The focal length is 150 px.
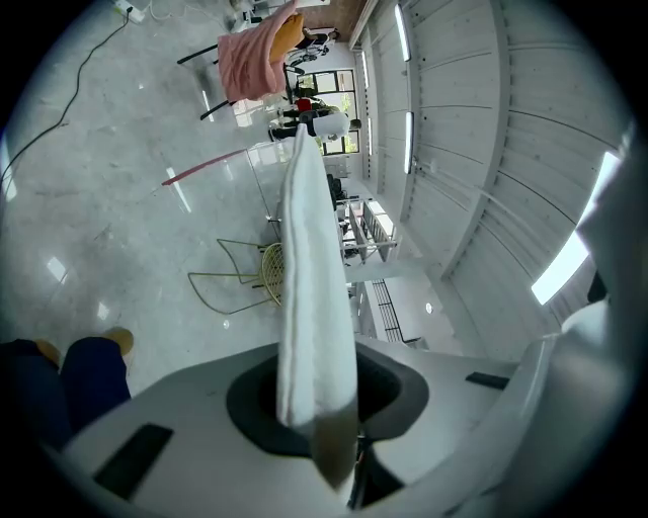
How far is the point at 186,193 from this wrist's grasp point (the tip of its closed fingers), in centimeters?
100.9

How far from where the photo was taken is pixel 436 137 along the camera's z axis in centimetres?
169.2

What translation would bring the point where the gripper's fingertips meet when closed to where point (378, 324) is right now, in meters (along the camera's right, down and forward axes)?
(2.628, 3.177, 6.686)

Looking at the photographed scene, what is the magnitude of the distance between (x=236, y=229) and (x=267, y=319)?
0.947 meters

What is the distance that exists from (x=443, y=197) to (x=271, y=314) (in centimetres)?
297.5

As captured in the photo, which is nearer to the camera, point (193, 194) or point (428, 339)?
point (193, 194)

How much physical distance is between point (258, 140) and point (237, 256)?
5.164 ft

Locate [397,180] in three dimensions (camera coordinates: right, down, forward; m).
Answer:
(1.913, -2.000, 3.490)

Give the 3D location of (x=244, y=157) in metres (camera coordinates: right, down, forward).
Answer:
(-0.782, -0.997, 1.256)

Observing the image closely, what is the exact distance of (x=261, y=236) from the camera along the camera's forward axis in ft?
5.175

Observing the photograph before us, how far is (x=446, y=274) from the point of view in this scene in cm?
204.6

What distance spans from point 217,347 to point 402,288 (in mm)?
8418

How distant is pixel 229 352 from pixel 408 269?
2.634 meters

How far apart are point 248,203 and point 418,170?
9.951 feet

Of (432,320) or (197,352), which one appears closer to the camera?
(197,352)

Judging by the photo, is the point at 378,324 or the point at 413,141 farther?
the point at 378,324

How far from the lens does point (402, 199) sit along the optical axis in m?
3.022

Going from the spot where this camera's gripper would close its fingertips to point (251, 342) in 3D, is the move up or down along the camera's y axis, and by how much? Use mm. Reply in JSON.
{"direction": "down", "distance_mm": 656}

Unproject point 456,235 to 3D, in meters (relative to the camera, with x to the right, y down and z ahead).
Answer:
(1.980, -0.334, 1.850)

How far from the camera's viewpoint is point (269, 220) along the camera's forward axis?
1.784 metres

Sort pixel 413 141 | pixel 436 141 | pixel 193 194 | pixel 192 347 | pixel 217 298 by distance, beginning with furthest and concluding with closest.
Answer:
1. pixel 413 141
2. pixel 436 141
3. pixel 217 298
4. pixel 193 194
5. pixel 192 347

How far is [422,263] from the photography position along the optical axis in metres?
2.388

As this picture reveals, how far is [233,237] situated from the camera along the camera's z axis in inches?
42.26

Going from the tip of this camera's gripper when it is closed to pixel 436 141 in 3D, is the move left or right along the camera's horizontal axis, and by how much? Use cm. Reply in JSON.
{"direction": "right", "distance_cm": 178.4}

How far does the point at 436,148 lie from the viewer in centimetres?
178.7

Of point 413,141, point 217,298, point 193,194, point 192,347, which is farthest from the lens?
point 413,141

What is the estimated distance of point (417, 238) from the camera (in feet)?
9.402
